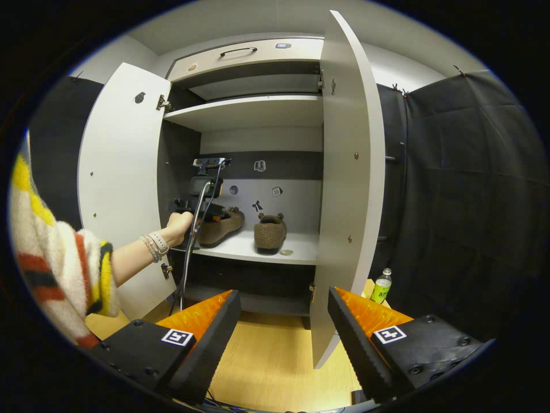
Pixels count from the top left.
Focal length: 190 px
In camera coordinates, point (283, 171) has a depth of 67.0 centimetres.
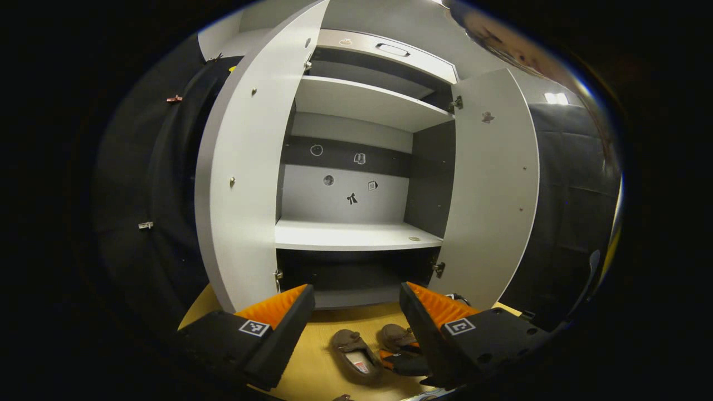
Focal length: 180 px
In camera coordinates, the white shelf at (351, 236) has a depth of 46.4 centimetres.
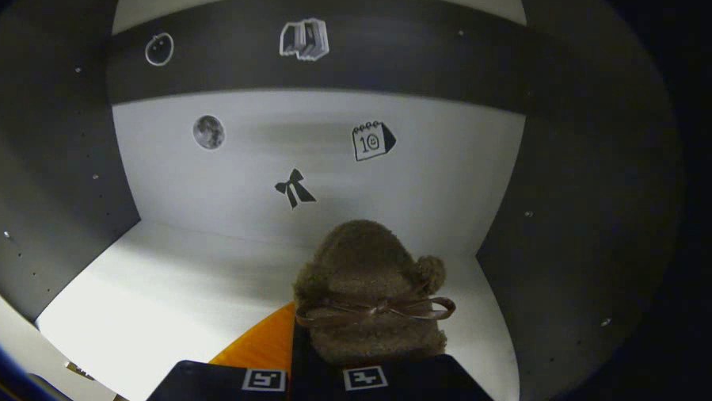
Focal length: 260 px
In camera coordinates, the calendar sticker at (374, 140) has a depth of 23.2 centimetres.
